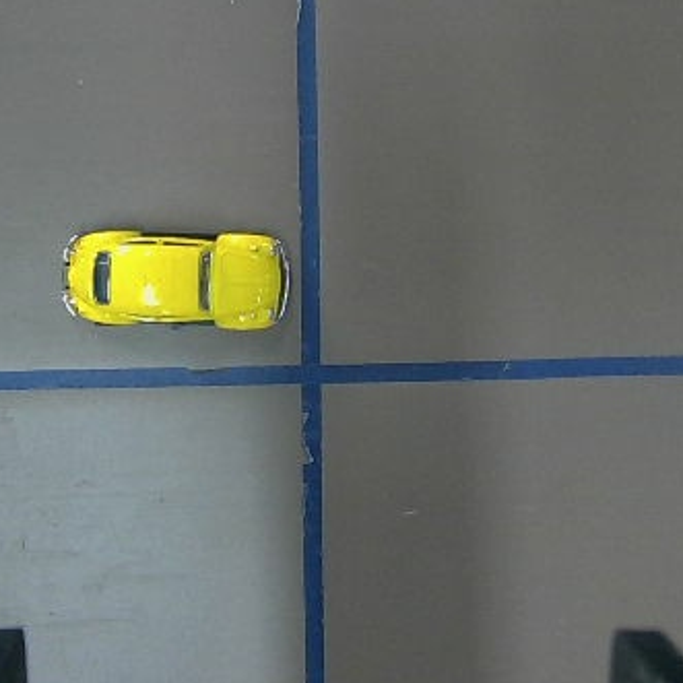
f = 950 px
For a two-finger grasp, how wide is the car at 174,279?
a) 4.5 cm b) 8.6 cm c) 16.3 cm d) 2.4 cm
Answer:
a
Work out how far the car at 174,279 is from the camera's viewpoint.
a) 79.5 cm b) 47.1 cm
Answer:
b
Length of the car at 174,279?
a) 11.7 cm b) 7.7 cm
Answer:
a
